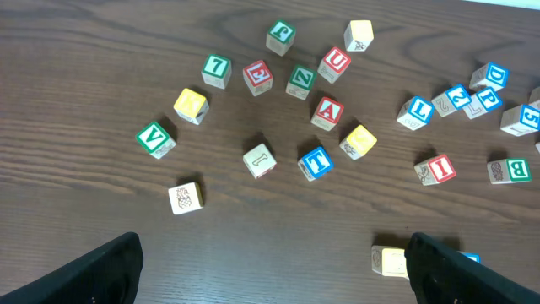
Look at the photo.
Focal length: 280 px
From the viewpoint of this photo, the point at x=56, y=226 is 32.2 cm away.
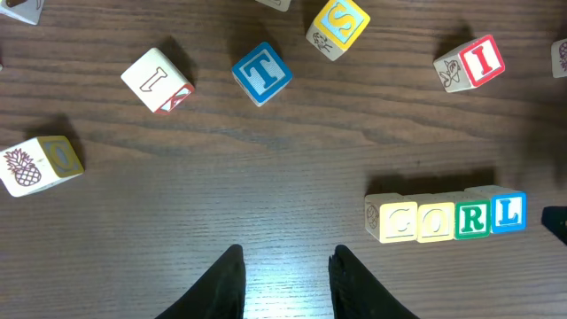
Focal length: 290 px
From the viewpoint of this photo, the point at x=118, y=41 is 20.6 cm away.
